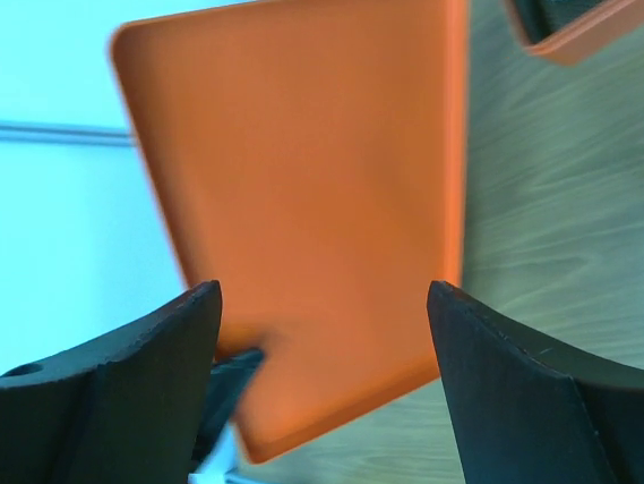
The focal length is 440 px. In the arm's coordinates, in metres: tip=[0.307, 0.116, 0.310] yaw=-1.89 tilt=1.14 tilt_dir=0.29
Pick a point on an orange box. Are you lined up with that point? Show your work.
Orange box: at (591, 23)
Spot straight below the gripper: (623, 251)
Gap right in the picture ≈ -0.009 m
Gap up in the picture ≈ 0.161 m
Picture right, in the arm's axes = (cos(yaw), sin(yaw)) = (cos(-1.89), sin(-1.89)) = (-0.314, -0.949)
Picture up, in the arm's axes = (-sin(yaw), cos(yaw)) = (0.949, -0.314)
Move = gap right · picture right + gap up · picture up = -0.009 · (-0.314, -0.949) + 0.161 · (0.949, -0.314) = (0.156, -0.042) m
Goal = tip + move = (0.307, 0.116) + (0.156, -0.042) = (0.463, 0.074) m
Distance to move = √(0.156² + (-0.042)²) = 0.162 m
Lined up (within 0.02 m)? 0.162 ≥ 0.02, so no
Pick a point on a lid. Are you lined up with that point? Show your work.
Lid: at (307, 160)
Spot straight below the gripper: (623, 251)
Gap right in the picture ≈ -0.106 m
Gap up in the picture ≈ 0.061 m
Picture right, in the arm's axes = (cos(yaw), sin(yaw)) = (cos(-1.89), sin(-1.89)) = (-0.314, -0.949)
Picture up, in the arm's axes = (-sin(yaw), cos(yaw)) = (0.949, -0.314)
Move = gap right · picture right + gap up · picture up = -0.106 · (-0.314, -0.949) + 0.061 · (0.949, -0.314) = (0.091, 0.081) m
Goal = tip + move = (0.307, 0.116) + (0.091, 0.081) = (0.398, 0.197) m
Distance to move = √(0.091² + 0.081²) = 0.122 m
Lined up (within 0.02 m)? 0.122 ≥ 0.02, so no
